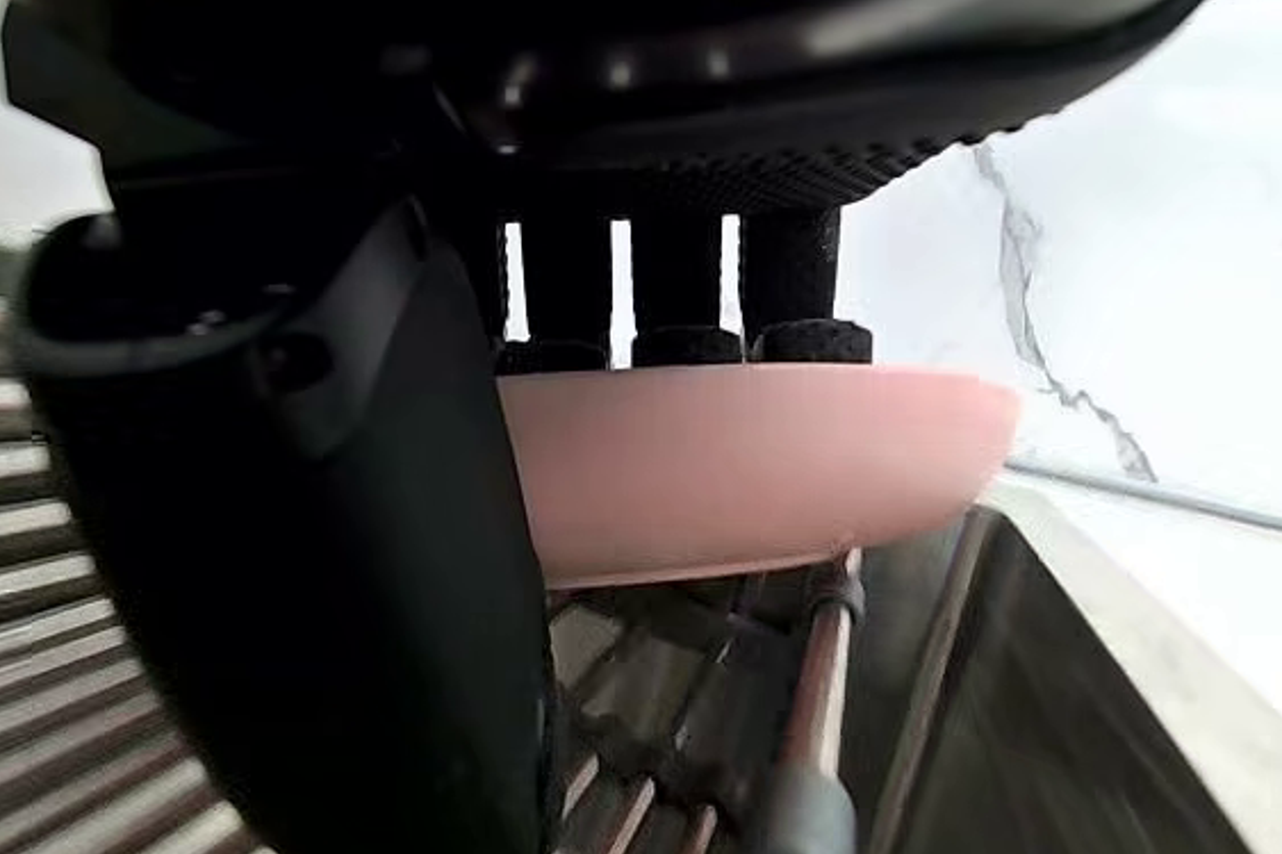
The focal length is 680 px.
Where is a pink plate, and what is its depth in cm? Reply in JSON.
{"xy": [684, 470], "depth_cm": 8.3}
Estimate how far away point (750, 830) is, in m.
0.065
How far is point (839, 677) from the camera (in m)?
0.079
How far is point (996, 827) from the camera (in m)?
0.093
